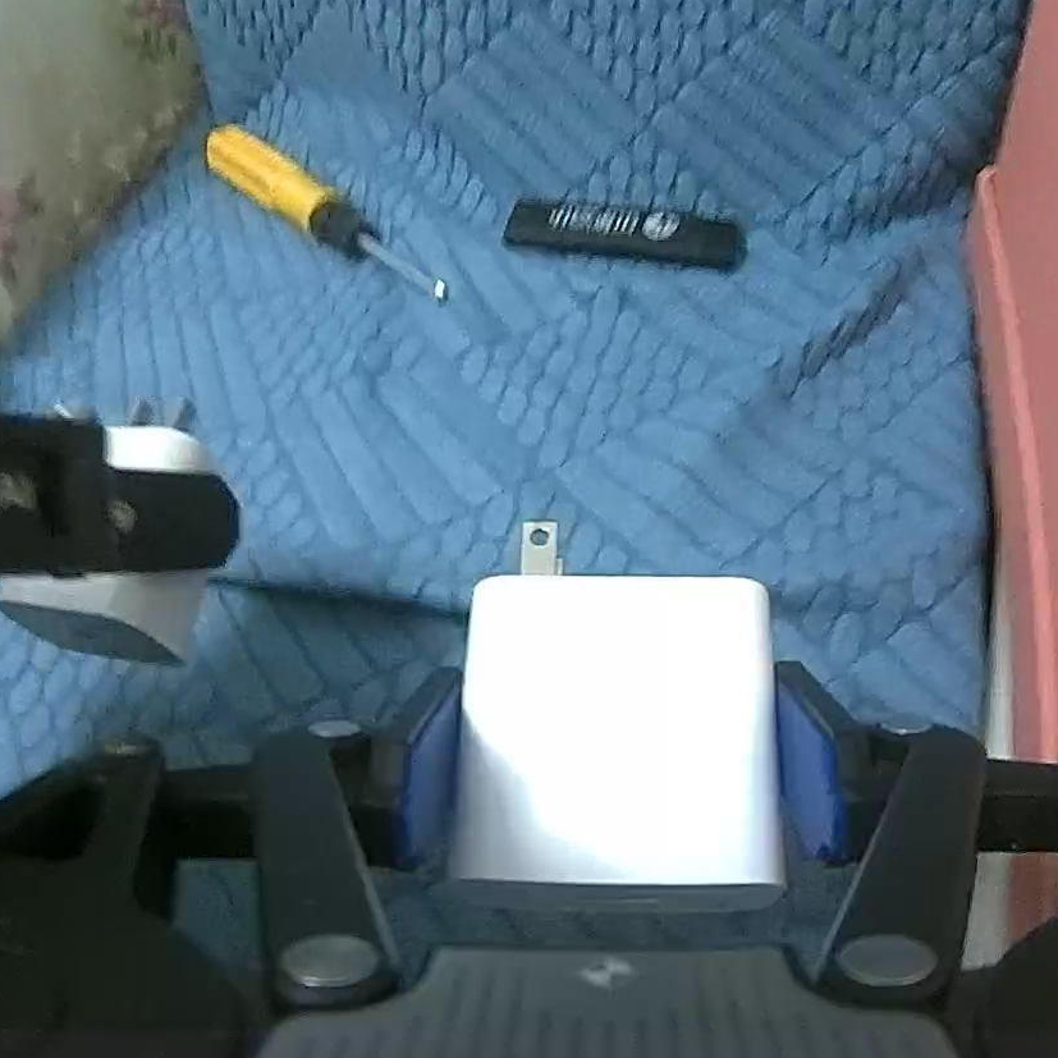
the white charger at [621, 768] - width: 4 centimeters
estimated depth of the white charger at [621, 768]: 12 centimeters
